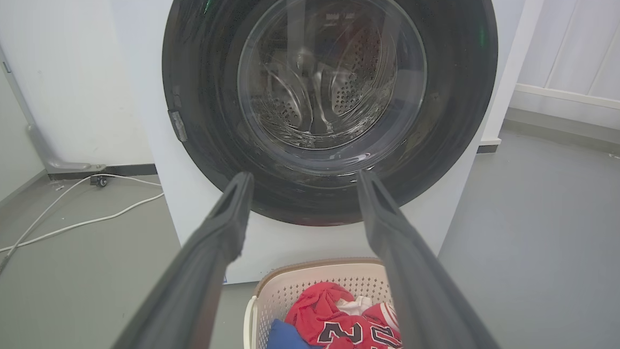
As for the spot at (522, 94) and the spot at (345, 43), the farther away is the spot at (522, 94).
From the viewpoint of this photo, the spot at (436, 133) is 0.44 meters away.
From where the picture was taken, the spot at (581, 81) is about 1.37 meters away.
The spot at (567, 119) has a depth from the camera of 1.48 meters.
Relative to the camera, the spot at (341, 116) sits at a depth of 0.50 meters.
